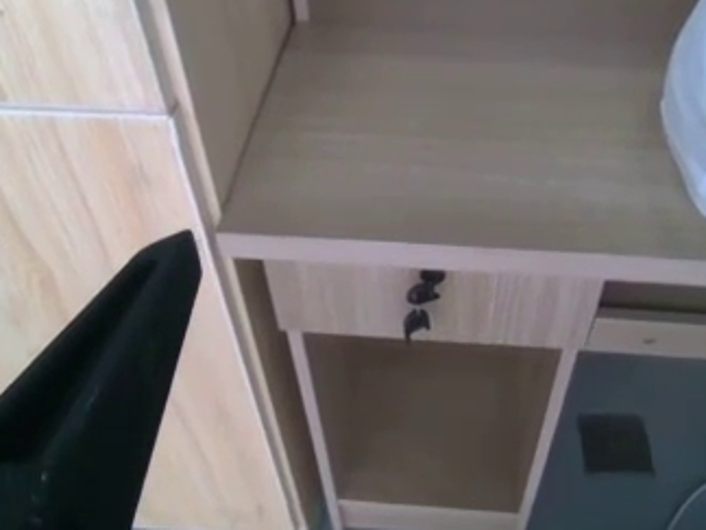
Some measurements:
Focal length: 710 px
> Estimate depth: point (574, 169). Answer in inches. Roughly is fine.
approx. 23 inches
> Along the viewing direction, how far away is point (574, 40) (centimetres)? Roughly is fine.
approx. 69 centimetres
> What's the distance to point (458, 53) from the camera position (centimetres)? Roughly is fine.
approx. 68 centimetres
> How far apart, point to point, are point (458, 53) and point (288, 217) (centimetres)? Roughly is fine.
approx. 26 centimetres
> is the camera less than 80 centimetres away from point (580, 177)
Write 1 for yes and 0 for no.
1
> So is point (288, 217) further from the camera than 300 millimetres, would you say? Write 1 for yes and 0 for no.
1
